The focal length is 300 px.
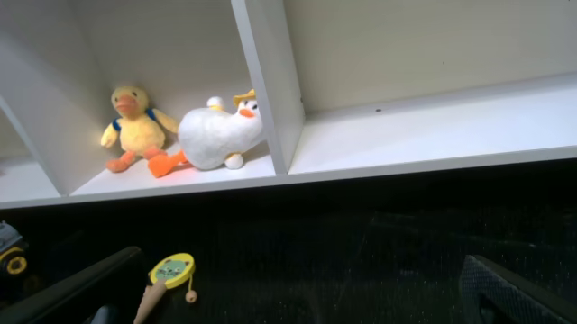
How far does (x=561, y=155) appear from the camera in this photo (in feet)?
0.892

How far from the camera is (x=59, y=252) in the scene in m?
0.414

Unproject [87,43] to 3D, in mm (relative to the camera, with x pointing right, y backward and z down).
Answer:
(-301, -437, -183)

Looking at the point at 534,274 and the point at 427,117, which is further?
the point at 427,117

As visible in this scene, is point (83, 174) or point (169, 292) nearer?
point (169, 292)

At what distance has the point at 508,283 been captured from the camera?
6.5 cm

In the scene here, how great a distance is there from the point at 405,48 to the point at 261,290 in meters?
0.376

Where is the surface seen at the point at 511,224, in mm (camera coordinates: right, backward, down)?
(220, -288, 59)

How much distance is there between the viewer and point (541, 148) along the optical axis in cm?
27.3

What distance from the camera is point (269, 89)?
29.6cm

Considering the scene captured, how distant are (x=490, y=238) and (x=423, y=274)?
79 mm

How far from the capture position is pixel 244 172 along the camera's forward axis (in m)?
0.343

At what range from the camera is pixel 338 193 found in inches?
15.29

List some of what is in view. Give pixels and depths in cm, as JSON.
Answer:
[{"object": "rattle", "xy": [169, 274], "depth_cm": 32.4}, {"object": "duck", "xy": [133, 127], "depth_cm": 42.1}]

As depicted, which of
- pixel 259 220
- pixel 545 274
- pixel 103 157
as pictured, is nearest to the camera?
pixel 545 274

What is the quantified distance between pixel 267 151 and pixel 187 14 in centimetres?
22.8

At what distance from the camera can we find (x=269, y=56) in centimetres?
30.8

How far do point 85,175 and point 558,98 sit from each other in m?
0.624
